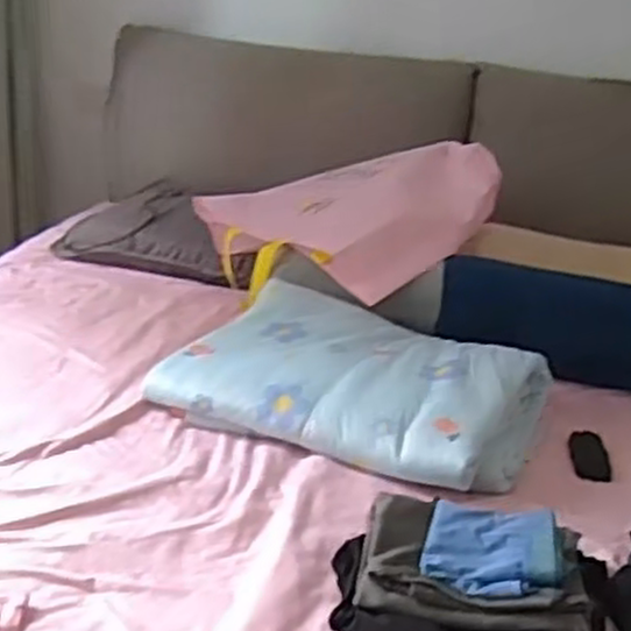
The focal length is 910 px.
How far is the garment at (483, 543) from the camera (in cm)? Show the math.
Edge pixels: (420, 555), (565, 568)
Real span ≈ 15.7 cm
Apparent span = √((565 - 420)² + (568 - 555)²) = 146 px
Distance from the camera = focal length × real span / apparent span = 910 × 15.7 / 146 = 97.9 cm
